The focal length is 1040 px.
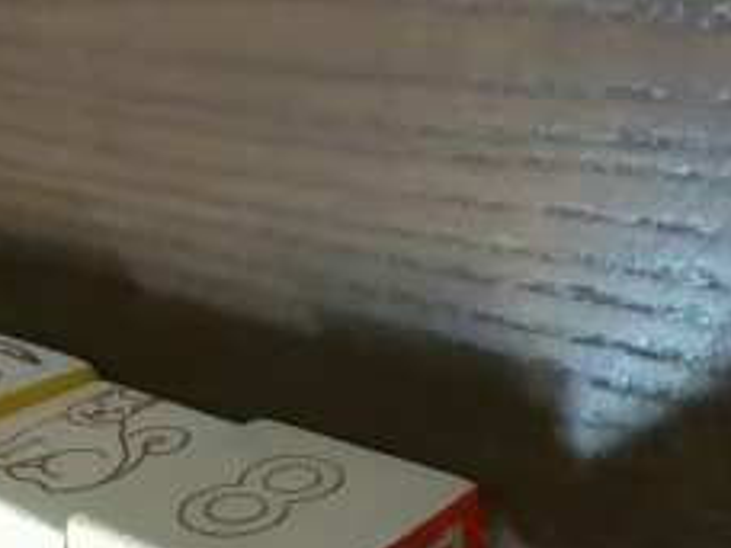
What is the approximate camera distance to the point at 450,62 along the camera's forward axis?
0.314ft

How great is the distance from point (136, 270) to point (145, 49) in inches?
1.07

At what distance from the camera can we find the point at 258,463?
0.110 meters

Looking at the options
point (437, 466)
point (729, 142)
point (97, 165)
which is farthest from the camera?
point (97, 165)

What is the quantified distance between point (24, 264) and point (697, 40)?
0.323ft

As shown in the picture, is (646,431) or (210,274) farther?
(210,274)

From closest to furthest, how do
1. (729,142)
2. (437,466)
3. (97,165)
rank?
(729,142) < (437,466) < (97,165)

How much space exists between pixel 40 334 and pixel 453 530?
0.074m

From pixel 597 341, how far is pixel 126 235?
63mm

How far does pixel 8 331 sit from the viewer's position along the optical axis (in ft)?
0.501

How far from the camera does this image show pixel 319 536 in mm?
95

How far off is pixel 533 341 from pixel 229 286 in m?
0.040

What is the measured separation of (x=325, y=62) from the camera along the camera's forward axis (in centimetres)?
10.4

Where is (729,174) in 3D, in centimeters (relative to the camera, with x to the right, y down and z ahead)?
(2.9, -0.8, 8.3)

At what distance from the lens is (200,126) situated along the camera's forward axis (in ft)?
0.386

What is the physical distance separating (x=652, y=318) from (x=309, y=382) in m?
0.042

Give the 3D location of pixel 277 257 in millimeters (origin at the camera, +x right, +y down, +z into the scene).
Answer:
(-10, -2, 115)

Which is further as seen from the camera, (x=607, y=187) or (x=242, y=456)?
(x=242, y=456)

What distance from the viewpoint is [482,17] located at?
9.3 cm

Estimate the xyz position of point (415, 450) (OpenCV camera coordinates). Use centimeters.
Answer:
(0.5, 1.9, 10.9)

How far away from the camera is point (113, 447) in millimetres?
116

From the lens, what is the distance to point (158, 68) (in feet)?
0.391

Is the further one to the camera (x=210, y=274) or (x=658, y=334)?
(x=210, y=274)
